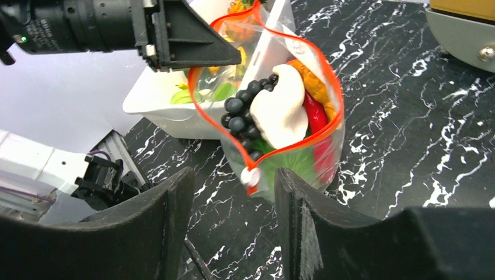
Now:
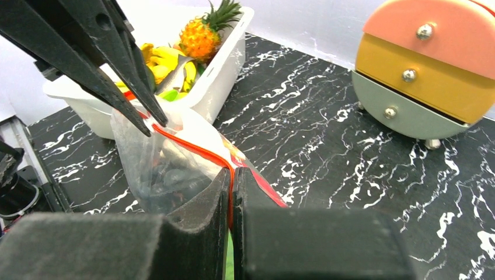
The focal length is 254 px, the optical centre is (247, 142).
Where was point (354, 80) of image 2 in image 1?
[429, 20]
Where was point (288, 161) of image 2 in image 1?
[356, 134]
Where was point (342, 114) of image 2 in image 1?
[419, 66]
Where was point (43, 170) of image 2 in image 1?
[140, 172]
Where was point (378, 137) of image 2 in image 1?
[473, 86]
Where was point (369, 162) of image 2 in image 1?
[461, 121]
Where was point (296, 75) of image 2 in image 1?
[356, 30]
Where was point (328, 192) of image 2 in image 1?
[408, 165]
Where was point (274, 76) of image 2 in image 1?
[330, 37]
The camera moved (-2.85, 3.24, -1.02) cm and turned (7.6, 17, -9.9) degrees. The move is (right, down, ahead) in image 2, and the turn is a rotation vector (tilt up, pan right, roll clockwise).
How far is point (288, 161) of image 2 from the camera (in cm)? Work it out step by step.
Match in image 1: (356, 134)
Lens distortion: small
With the camera's turn undone = (356, 134) rotated by (-7.6, -17, 9.9) degrees = (272, 179)
Parallax in y = 179 − 161 = 18 px
Pixels from centre = 179 − 142 = 37 px
Depth = (focal length × move down − pixels from centre × move ahead) / parallax = (254 × 3.24 − 37 × (-1.02)) / 18 = (822.96 − (-37.74)) / 18 = 860.7 / 18 = 47.8 cm
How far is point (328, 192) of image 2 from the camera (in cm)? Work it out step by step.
Match in image 1: (408, 165)
Lens distortion: small
With the camera's turn undone = (408, 165) rotated by (-7.6, -17, 9.9) degrees = (312, 213)
Parallax in y = 213 − 192 = 21 px
Pixels from centre = 213 − 142 = 71 px
Depth = (focal length × move down − pixels from centre × move ahead) / parallax = (254 × 3.24 − 71 × (-1.02)) / 21 = (822.96 − (-72.42)) / 21 = 895.38 / 21 = 42.6 cm
